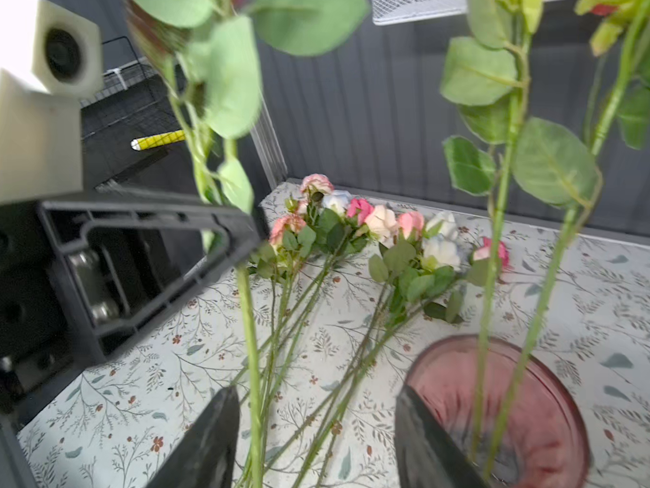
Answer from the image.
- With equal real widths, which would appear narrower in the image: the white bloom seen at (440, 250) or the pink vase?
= the white bloom
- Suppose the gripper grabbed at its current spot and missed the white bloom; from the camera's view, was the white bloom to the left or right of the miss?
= right
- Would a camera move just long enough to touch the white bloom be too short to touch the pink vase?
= no
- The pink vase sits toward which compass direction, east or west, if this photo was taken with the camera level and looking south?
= west
